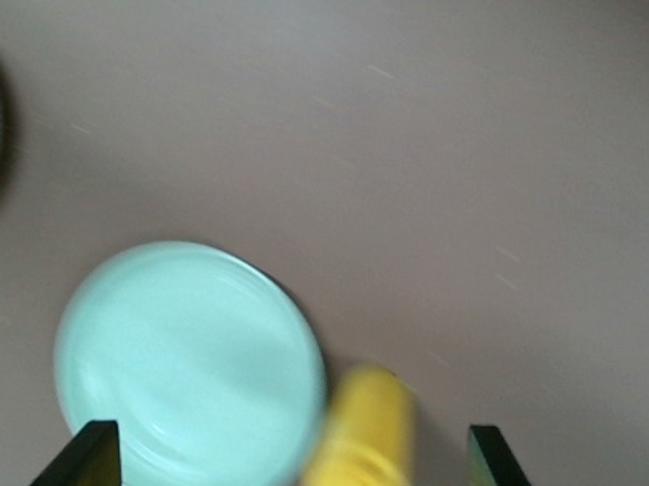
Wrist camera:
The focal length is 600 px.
Q1. More than 100 centimetres between the camera and pixel column 298, row 296? Reply YES or NO.
A1. NO

Q2. For the log: distance between pixel column 298, row 296 and pixel column 545, row 74 (cm)? Roughly is fine.
A2. It's about 24 centimetres.

Q3. If you stretched a string from pixel column 456, row 74 straight to pixel column 623, row 152, how long would it be (cm)? Roughly is fine.
A3. approx 13 centimetres

